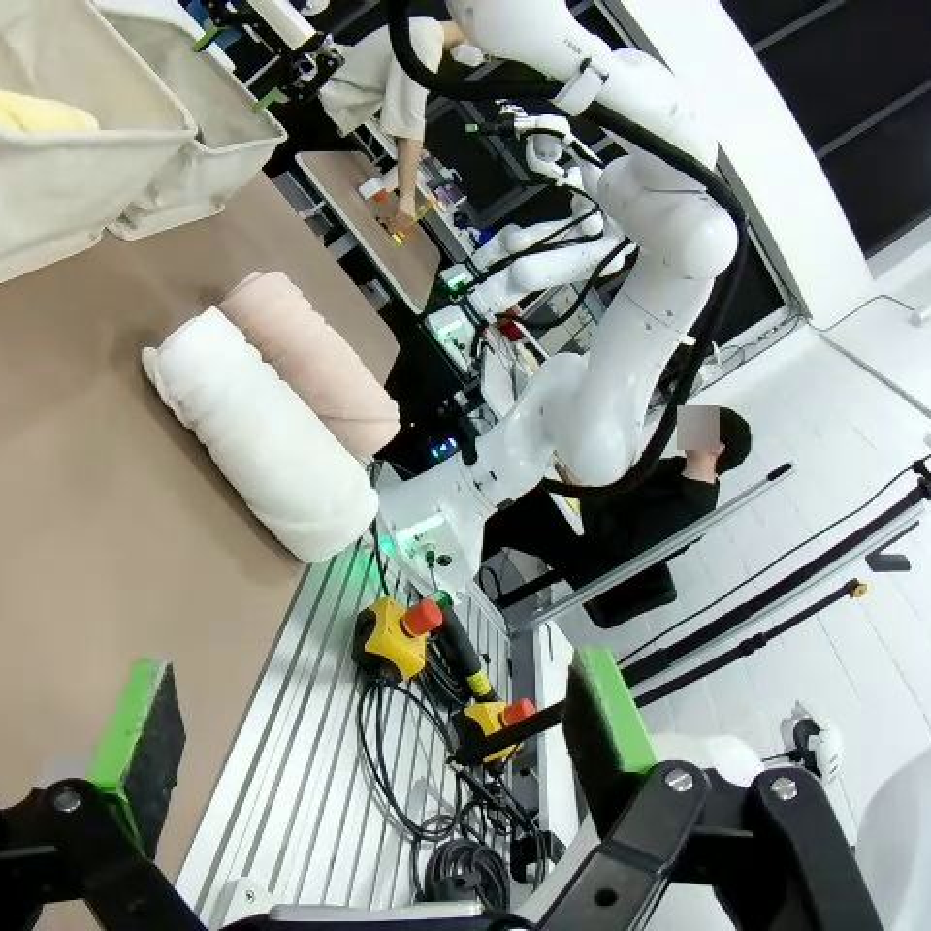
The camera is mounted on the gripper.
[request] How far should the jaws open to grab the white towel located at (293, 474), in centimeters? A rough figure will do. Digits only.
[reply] 8
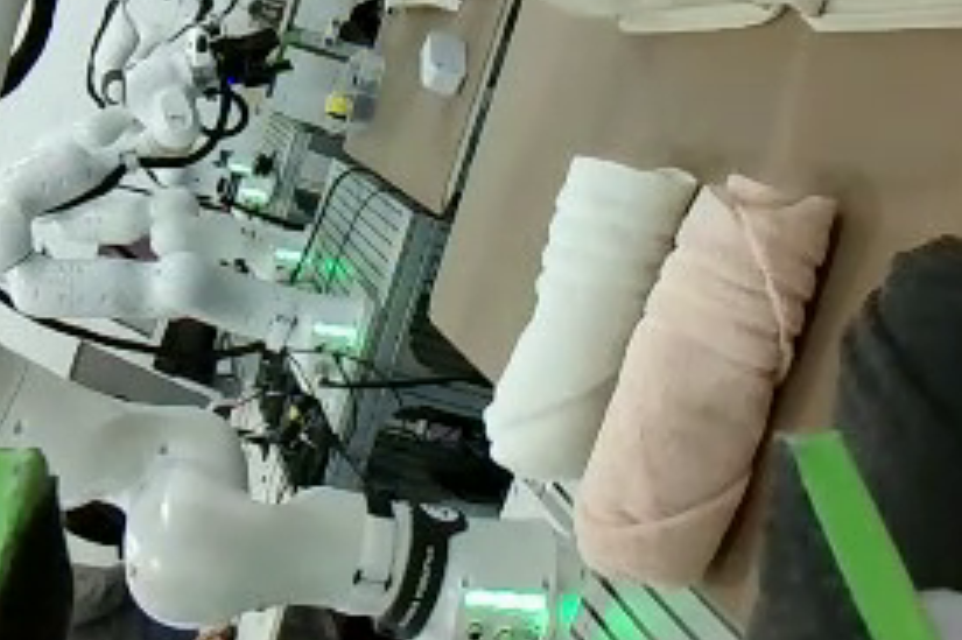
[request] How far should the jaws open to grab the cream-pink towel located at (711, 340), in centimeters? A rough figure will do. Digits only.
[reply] 8
